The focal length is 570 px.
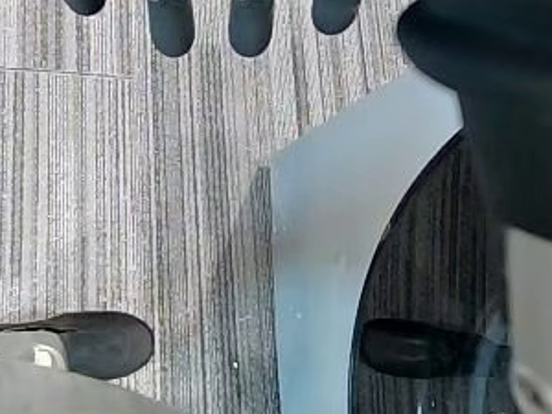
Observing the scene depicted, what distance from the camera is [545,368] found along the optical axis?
0.084m

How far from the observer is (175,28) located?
0.171 meters

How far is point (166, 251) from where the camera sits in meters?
0.600

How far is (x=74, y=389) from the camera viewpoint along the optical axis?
7.69 inches

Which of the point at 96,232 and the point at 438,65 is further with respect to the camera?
the point at 96,232

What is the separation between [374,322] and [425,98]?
0.172 m

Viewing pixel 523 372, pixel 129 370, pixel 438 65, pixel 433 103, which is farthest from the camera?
pixel 129 370

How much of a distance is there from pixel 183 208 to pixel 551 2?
22.55 inches

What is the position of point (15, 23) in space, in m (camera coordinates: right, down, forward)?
(-0.270, -0.190, 0.561)

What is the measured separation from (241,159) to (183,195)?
81 millimetres

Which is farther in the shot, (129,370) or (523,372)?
(129,370)

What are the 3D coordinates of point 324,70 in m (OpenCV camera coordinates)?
(0.058, -0.166, 0.696)

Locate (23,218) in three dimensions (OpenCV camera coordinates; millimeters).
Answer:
(-249, 11, 549)

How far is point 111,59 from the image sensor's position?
1.953 feet

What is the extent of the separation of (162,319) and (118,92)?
0.796ft

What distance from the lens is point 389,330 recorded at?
1.447 feet

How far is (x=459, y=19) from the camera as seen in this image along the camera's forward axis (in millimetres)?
61

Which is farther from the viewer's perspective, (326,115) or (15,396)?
(326,115)

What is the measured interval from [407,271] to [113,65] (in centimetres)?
37.3

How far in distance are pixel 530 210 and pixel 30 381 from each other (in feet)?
0.630

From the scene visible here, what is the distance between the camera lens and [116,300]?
1.892 ft

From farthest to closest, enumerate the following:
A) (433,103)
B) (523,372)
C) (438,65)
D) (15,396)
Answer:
(433,103), (15,396), (523,372), (438,65)

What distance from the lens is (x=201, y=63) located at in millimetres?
634
